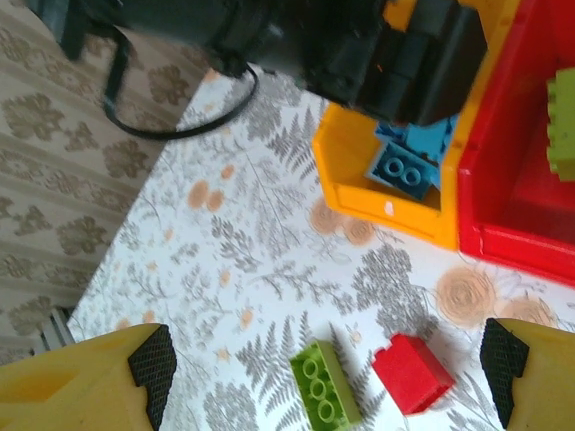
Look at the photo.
If the gripper wants to line up with the red bin at column 520, row 241, which way should it move laterally? right
Hey, in this wrist-cam shot, is the green bricks at column 570, row 116 down or up from the red bin at column 520, row 241? up
Which way in the frame, right or left, does the green bricks at column 570, row 116 need to be nudged to align with the gripper? left
